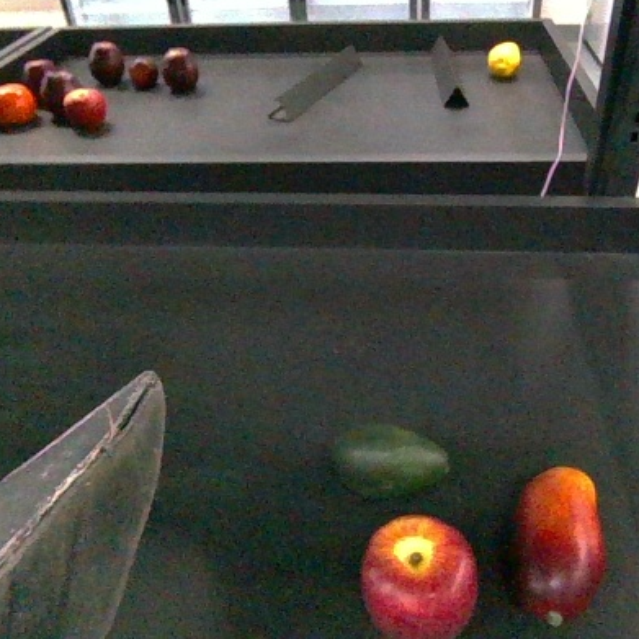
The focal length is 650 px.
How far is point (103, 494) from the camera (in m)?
0.079
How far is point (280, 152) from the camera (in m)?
1.116
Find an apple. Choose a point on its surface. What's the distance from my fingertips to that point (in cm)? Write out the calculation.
Where the fingertips would meet: pixel (428, 400), depth ≈ 10.0 cm
Apple: pixel (420, 577), depth ≈ 42.5 cm
Ahead = object depth - fingertip depth = 42.5 - 10.0 = 32.5 cm
Right of the fingertips ≈ 2.0 cm
Down from the fingertips ≈ 19.0 cm
Straight-line distance = sqrt(ahead^2 + right^2 + down^2) = sqrt(32.5^2 + 2.0^2 + 19.0^2) = 37.7 cm
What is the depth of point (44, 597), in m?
0.069
